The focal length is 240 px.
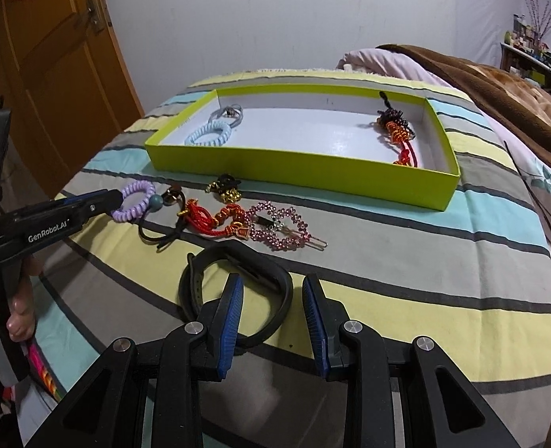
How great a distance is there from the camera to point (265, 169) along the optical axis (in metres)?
0.184

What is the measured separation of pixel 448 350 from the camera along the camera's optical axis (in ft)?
0.303

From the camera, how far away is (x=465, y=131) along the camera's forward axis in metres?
0.213

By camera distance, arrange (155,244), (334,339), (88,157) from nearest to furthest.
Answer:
(334,339) → (155,244) → (88,157)

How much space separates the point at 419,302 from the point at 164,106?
0.495 meters

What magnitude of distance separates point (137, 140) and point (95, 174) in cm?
8.2

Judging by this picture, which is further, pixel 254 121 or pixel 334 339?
pixel 254 121

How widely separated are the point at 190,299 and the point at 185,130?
0.224 m

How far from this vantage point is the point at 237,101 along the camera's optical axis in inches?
11.94

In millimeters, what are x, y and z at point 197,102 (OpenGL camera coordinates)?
(-101, 157, -277)

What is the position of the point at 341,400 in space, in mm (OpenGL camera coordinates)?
(32, -83, -89)

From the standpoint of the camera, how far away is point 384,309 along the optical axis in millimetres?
117

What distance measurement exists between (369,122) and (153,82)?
134.7cm

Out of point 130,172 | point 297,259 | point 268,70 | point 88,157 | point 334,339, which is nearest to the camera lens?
point 334,339

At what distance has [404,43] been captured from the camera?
3.387 feet

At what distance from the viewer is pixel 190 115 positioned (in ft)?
0.886

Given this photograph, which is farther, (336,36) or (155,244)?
(336,36)

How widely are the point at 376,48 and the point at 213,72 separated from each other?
2.988 ft

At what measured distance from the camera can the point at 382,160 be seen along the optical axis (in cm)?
19.4

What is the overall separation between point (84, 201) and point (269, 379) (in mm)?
185

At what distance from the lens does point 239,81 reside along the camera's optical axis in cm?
41.7

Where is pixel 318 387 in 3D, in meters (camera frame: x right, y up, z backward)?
(0.021, -0.078, -0.096)

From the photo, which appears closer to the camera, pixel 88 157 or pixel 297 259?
pixel 297 259
